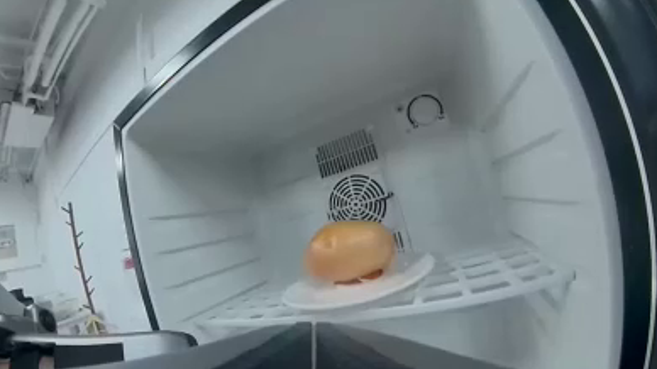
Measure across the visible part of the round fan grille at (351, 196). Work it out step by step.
True span ≈ 8.5 cm
Edges: (329, 196), (390, 198)
Span in the image = sqrt((390 - 329)^2 + (198 - 196)^2) = 61 px
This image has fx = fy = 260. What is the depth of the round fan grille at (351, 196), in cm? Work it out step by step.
Depth = focal length * true span / span in the image = 260 * 8.5 / 61 = 36.2 cm
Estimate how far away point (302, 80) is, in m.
0.259
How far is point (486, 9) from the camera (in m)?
0.130
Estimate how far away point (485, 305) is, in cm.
28.2
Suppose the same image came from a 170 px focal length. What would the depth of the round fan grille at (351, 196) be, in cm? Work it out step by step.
Depth = focal length * true span / span in the image = 170 * 8.5 / 61 = 23.7 cm
